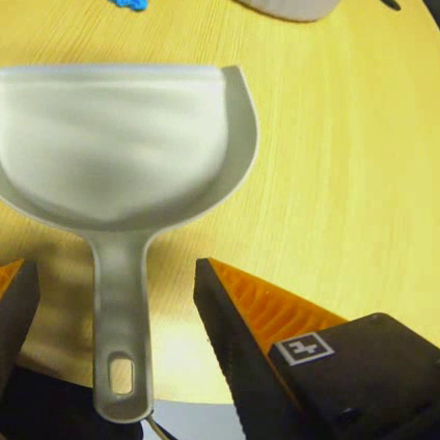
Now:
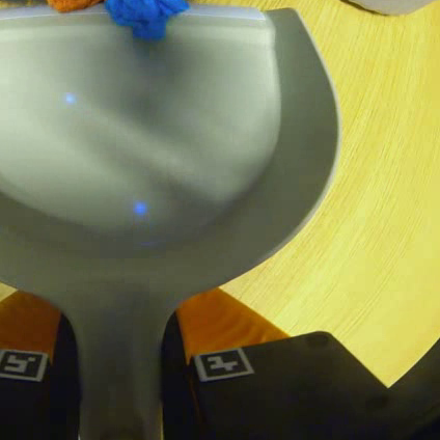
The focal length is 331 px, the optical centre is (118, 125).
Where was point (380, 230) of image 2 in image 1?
[376, 148]
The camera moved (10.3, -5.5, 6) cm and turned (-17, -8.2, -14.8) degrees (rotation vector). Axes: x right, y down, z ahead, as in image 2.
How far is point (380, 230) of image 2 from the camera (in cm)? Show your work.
Same point in image 1: (376, 148)
Lens distortion: too large to triangulate
Depth ≈ 15.8 cm
